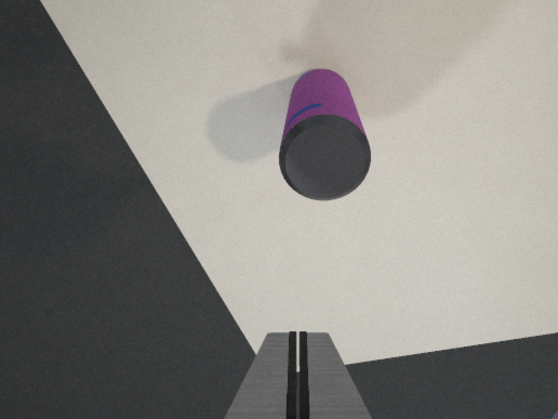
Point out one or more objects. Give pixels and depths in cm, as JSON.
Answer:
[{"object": "can", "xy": [323, 139], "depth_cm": 18.7}]

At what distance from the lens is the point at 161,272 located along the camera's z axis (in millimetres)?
439

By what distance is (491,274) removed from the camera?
395mm

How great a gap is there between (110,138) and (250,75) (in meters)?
0.152

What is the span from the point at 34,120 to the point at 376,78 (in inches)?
12.56

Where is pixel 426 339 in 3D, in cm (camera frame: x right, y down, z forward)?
(21.1, 18.5, 46.7)

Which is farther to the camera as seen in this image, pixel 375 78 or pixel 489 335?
pixel 489 335

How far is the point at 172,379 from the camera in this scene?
1.864 ft

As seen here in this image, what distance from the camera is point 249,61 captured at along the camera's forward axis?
0.975ft

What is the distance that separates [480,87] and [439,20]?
0.068 metres

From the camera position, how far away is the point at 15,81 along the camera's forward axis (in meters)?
0.328

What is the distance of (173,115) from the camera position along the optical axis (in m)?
0.328

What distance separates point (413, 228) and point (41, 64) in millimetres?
385

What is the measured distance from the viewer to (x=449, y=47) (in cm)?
27.6

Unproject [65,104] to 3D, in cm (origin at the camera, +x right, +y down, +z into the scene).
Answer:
(-19.4, -9.5, 33.4)

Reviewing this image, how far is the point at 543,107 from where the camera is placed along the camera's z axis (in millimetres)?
293
